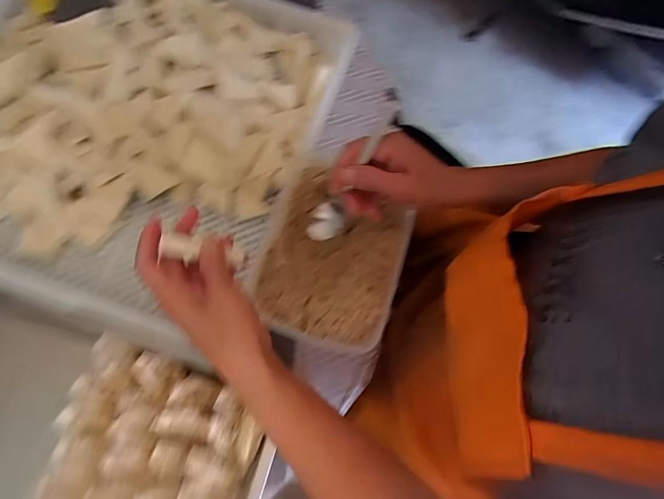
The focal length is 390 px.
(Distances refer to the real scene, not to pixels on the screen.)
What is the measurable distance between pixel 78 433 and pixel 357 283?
320 millimetres

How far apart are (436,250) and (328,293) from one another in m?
0.194

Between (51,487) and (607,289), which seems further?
(51,487)

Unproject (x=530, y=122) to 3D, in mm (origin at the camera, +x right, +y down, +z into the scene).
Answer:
(696, -448, 1382)

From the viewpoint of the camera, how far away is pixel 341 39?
563 millimetres

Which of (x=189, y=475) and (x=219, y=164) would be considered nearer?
(x=189, y=475)

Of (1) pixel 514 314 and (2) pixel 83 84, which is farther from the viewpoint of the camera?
(2) pixel 83 84

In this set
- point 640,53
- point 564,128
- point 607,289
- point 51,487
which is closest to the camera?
point 607,289

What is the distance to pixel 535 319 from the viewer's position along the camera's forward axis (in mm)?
269

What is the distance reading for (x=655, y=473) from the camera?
0.161 meters

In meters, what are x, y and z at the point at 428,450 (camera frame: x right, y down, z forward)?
(0.094, 0.196, 0.383)

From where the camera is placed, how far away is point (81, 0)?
2.116 feet

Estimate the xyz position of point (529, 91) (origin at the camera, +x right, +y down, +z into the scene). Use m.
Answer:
(0.710, -0.567, 1.413)

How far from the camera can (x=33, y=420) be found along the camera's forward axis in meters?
0.495

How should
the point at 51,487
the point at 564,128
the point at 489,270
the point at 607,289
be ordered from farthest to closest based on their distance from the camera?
1. the point at 564,128
2. the point at 51,487
3. the point at 489,270
4. the point at 607,289

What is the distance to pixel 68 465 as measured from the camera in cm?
38.4

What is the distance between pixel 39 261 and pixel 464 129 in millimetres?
1333

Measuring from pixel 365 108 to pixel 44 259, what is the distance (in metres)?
0.454

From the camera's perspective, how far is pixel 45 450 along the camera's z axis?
48.9cm

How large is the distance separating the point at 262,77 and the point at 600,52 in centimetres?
118.0

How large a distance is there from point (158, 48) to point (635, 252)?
51.9 cm

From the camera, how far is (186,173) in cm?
47.8

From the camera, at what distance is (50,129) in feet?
1.459
